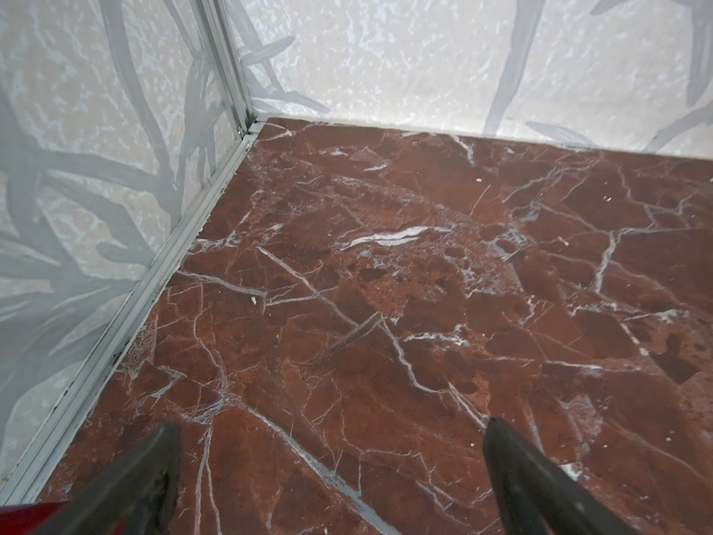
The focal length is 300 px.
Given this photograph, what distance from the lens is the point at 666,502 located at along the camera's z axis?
0.21 meters

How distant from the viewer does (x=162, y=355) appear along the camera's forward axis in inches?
10.26

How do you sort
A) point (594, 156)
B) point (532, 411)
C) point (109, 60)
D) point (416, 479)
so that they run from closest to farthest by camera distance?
1. point (416, 479)
2. point (532, 411)
3. point (109, 60)
4. point (594, 156)

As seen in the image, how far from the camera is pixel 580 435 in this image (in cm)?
23.4

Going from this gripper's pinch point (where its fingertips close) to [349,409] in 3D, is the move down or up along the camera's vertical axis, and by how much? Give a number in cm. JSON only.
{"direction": "down", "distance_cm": 5.6}

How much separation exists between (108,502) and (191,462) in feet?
0.63

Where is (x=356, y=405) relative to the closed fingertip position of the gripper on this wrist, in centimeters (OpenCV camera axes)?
(0.6, 5.3, 14.6)

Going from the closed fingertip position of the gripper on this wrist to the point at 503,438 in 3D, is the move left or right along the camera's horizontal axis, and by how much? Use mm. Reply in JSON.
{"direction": "right", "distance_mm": 48}

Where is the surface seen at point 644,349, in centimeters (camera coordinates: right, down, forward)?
(23.8, 6.4, 26.9)

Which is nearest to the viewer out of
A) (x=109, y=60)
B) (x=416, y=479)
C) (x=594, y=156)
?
(x=416, y=479)

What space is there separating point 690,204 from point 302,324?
0.44m

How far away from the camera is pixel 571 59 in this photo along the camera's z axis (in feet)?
1.22

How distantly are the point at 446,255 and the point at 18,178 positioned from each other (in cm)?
38.7

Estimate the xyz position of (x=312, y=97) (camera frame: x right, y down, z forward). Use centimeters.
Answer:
(-7.1, -24.8, 46.3)

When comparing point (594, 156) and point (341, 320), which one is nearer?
point (341, 320)

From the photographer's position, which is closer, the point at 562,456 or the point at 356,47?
the point at 562,456

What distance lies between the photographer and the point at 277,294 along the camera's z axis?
29.5cm

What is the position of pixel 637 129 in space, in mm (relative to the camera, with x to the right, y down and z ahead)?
(362, -168, 416)

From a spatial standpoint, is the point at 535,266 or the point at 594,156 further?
the point at 594,156

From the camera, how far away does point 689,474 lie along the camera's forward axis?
22.2 cm

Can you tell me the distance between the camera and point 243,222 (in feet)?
1.13

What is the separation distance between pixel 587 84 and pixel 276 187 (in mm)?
401

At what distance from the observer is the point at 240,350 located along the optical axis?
26.4 centimetres

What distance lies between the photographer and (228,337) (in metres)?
0.27

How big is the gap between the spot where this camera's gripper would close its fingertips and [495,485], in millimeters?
49

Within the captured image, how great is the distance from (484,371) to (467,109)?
344 millimetres

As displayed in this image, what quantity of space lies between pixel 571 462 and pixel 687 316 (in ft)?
0.57
